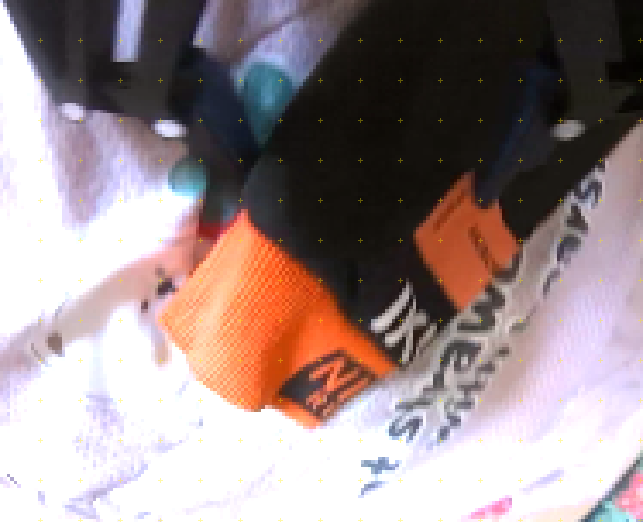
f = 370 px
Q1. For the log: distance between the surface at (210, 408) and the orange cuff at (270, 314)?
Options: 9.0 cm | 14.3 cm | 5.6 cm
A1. 5.6 cm

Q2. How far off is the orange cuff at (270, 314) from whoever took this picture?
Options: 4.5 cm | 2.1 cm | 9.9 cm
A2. 9.9 cm

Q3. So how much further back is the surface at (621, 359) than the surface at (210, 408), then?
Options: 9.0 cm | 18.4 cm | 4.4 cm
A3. 9.0 cm

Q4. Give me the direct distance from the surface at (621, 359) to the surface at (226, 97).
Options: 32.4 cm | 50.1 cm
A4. 32.4 cm

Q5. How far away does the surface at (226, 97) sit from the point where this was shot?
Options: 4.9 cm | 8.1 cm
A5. 8.1 cm

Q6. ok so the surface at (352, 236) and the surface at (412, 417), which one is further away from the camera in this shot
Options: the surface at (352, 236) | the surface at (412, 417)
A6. the surface at (412, 417)

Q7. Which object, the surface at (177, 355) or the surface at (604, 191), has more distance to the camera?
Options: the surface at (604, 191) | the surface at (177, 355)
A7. the surface at (604, 191)

